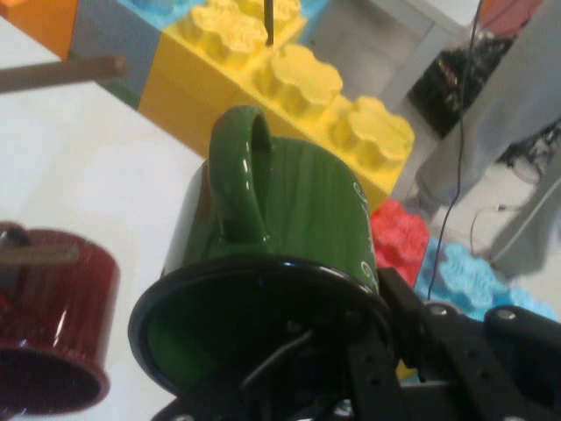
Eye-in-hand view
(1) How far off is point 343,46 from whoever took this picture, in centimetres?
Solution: 207.1 cm
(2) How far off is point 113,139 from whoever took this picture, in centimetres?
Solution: 55.6 cm
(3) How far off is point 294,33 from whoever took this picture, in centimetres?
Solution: 102.1 cm
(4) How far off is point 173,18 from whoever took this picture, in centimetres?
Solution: 85.7 cm
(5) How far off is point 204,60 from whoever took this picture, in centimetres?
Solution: 84.0 cm
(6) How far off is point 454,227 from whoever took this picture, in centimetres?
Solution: 176.6 cm
